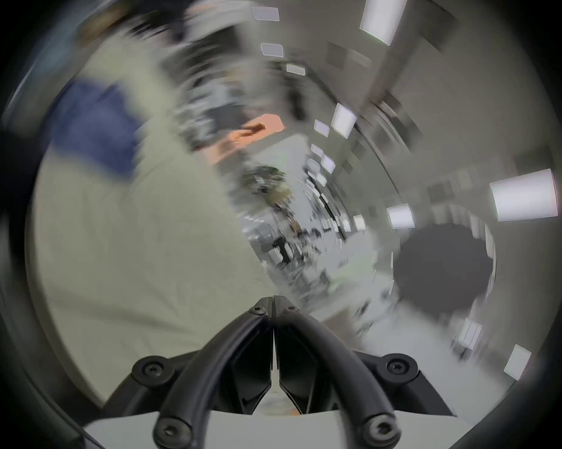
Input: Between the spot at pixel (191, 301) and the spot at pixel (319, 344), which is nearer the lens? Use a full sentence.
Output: Checking the spot at pixel (319, 344) against the spot at pixel (191, 301), the one with less depth is the spot at pixel (319, 344).
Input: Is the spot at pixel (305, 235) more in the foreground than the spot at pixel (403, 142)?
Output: no
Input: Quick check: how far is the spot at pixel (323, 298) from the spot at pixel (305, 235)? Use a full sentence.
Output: The straight-line distance between the spot at pixel (323, 298) and the spot at pixel (305, 235) is 165 cm.
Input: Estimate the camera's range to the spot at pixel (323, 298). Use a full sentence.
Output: Measured from the camera, the spot at pixel (323, 298) is 367 cm away.
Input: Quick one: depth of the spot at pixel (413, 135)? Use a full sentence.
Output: In camera coordinates, the spot at pixel (413, 135) has a depth of 361 cm.
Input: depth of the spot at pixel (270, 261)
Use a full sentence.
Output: The spot at pixel (270, 261) has a depth from the camera of 339 cm.
